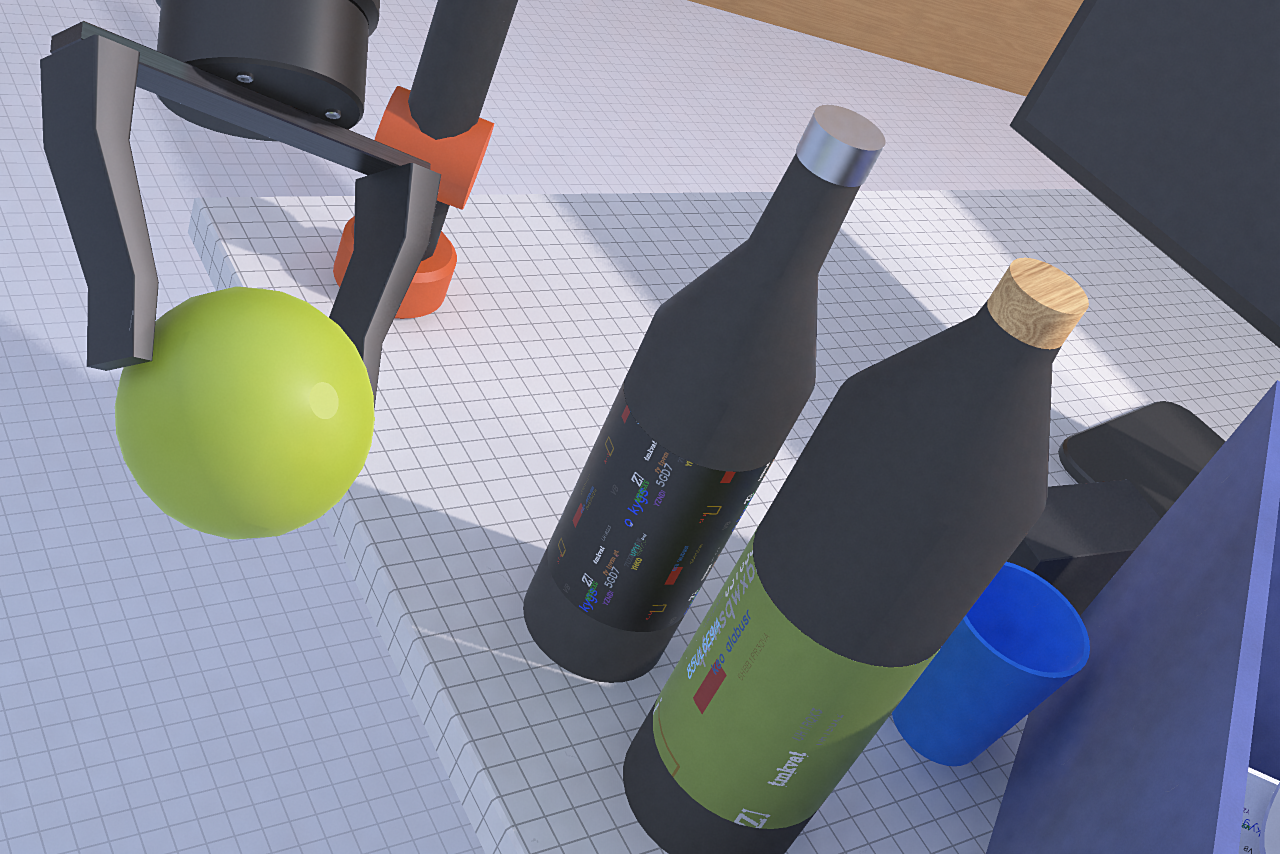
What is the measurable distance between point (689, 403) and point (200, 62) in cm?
25.1

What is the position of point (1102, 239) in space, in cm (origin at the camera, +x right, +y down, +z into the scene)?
(40.8, -16.5, 129.6)

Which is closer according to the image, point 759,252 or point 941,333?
point 941,333

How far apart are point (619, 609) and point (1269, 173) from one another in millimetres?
542

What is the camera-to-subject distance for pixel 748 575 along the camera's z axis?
23.17 inches

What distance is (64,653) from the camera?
1361 mm

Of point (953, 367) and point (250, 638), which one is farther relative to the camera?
point (250, 638)

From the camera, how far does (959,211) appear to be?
1.236m

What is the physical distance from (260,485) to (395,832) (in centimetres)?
100.6

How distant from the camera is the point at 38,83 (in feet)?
6.513

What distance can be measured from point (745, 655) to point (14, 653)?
38.50 inches

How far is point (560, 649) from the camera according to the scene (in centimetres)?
71.3

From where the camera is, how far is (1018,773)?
2.482 feet

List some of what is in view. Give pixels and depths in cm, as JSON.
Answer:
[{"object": "bottle", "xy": [856, 575], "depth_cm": 54.1}]

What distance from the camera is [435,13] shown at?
77.4 cm

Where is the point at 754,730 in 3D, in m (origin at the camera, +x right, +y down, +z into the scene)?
(0.047, 0.124, 0.601)

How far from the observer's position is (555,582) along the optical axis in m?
0.701

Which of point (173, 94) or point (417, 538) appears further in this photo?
point (417, 538)
